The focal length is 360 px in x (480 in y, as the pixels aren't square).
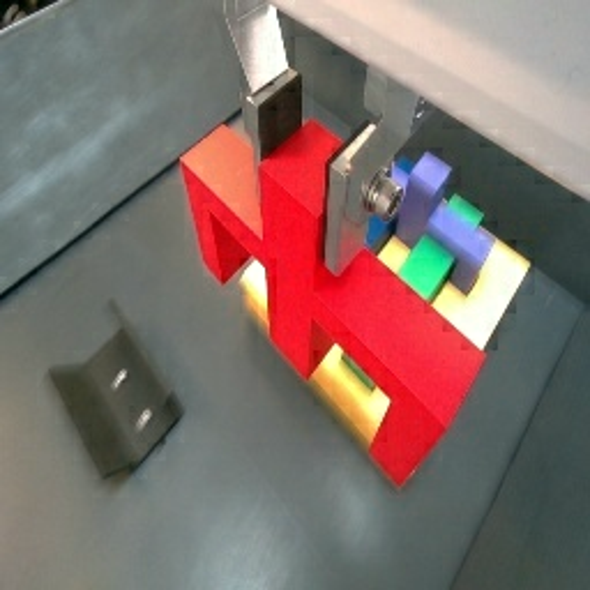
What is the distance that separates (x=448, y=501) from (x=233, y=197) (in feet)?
1.024

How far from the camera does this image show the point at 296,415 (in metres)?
0.389

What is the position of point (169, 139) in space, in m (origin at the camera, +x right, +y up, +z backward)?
(-0.185, 0.181, -0.557)

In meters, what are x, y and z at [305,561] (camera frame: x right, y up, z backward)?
(0.016, -0.185, -0.331)

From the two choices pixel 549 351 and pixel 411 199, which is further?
pixel 549 351

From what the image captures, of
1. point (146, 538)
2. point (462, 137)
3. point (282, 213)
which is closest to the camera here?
point (282, 213)

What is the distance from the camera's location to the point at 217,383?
1.336 feet

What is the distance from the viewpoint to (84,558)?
33.6 cm

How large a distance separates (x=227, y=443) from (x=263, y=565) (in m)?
0.095

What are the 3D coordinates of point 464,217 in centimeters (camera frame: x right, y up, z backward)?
(19.5, 6.4, -39.5)

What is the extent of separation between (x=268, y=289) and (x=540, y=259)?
16.77 inches

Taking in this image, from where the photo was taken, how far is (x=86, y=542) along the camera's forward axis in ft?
1.120

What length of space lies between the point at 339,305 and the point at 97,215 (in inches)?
18.61

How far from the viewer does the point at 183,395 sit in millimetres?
402

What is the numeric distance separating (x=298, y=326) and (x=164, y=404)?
26.4 cm

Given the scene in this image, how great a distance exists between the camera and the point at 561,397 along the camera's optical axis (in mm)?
367

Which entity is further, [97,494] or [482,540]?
[97,494]

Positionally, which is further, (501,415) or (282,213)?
(501,415)

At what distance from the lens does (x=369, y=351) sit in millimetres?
144

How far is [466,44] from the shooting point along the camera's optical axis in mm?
60

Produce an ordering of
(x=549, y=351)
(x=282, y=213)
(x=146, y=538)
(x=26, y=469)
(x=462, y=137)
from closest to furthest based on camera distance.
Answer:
(x=282, y=213) → (x=146, y=538) → (x=26, y=469) → (x=549, y=351) → (x=462, y=137)

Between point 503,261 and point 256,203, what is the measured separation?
1.119 ft

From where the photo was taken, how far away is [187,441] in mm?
380
